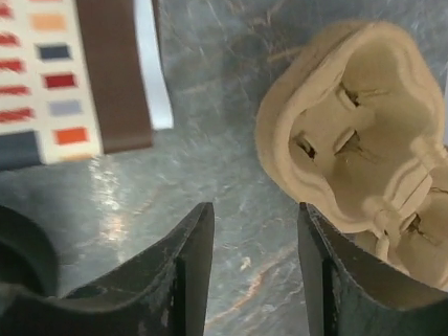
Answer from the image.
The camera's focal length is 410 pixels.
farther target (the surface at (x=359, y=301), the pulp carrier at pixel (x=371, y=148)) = the pulp carrier at pixel (x=371, y=148)
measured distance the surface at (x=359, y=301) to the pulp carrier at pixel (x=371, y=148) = 20 centimeters
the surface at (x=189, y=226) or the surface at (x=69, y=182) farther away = the surface at (x=69, y=182)
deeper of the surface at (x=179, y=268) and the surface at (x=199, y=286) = the surface at (x=199, y=286)
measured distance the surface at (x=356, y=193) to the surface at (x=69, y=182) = 17 centimeters
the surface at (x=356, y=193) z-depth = 25 centimeters
